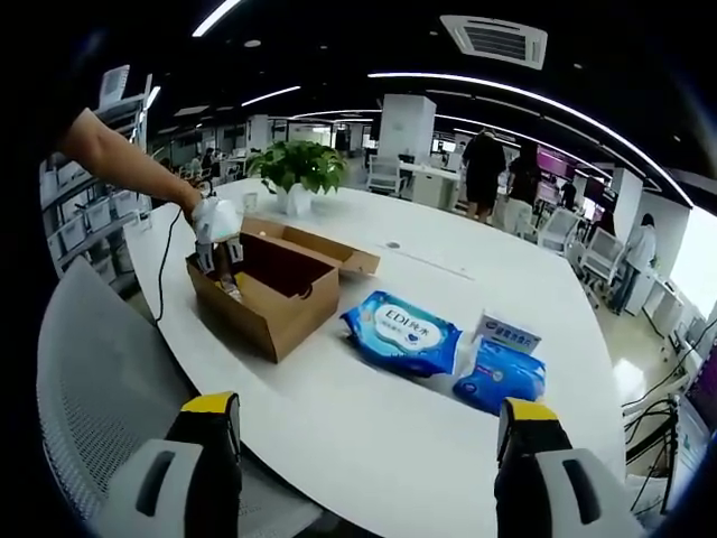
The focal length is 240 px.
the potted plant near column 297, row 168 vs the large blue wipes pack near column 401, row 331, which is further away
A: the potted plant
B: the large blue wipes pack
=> A
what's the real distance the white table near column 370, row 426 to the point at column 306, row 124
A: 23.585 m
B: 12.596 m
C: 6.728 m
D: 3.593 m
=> C
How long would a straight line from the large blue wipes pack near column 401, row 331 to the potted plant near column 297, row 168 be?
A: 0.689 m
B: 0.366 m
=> A
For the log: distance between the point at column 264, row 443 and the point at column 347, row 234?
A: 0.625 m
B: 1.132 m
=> A
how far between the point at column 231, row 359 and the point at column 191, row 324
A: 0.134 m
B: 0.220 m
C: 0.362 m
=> A
